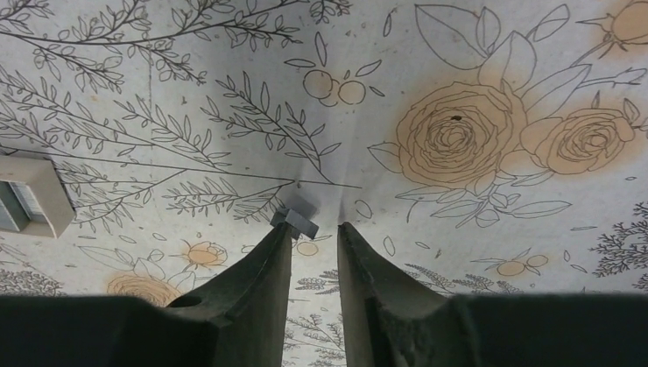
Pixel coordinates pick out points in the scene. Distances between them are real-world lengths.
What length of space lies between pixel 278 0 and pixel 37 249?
0.540 ft

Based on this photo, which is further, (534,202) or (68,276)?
(68,276)

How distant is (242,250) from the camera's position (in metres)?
0.167

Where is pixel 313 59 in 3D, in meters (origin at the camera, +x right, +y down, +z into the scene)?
(-0.003, -0.036, 0.109)

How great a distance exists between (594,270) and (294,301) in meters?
0.137

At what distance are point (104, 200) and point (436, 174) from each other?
0.426 ft

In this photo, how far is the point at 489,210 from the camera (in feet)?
0.475

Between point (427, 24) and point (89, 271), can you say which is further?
point (89, 271)

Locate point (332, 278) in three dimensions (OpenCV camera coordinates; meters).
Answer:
(0.004, 0.044, 0.178)

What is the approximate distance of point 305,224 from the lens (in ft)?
0.494

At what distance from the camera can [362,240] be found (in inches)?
4.68

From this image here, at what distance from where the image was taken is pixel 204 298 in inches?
2.91

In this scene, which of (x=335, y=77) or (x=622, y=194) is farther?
(x=622, y=194)

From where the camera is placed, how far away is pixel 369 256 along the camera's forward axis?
0.103m

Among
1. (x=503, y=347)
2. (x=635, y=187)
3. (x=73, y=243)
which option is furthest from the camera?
(x=73, y=243)

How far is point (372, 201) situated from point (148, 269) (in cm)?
11.5

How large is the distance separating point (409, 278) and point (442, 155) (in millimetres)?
54

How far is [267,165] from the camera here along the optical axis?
13.5cm

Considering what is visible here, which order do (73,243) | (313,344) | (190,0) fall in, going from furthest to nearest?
(313,344), (73,243), (190,0)

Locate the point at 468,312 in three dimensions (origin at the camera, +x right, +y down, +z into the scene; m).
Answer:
(0.012, 0.011, 0.032)

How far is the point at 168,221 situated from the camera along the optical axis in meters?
0.157

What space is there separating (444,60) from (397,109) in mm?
19

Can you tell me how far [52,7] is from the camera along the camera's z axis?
0.101 m
